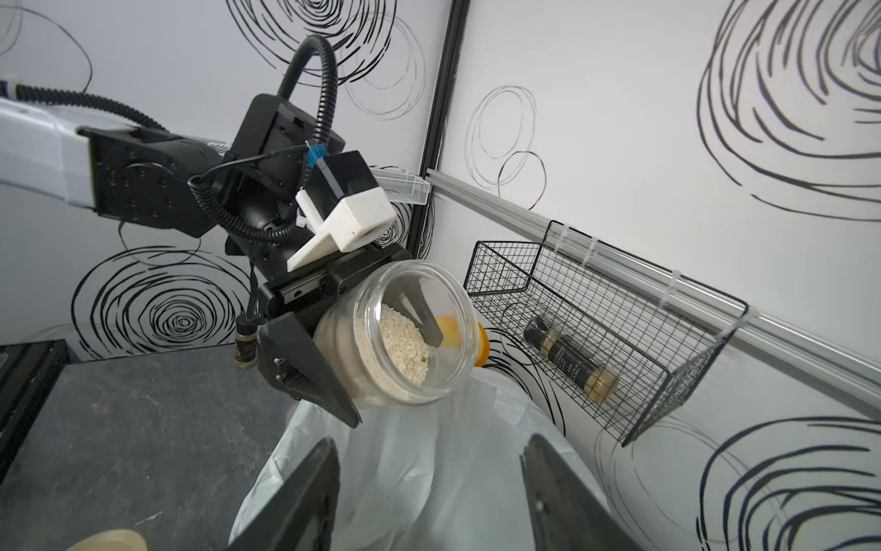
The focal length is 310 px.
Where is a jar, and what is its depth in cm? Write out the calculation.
Pixel: (344, 326)
Edge pixels: (340, 381), (466, 293)
Size in pixels = √((466 - 340)² + (381 - 293)²) = 154 px
Actual size ≈ 9.6 cm
Depth = focal length · actual size / size in pixels = 310 · 9.6 / 154 = 19.3 cm
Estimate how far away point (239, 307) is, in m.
0.742
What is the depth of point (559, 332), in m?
0.367
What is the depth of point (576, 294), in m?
0.487
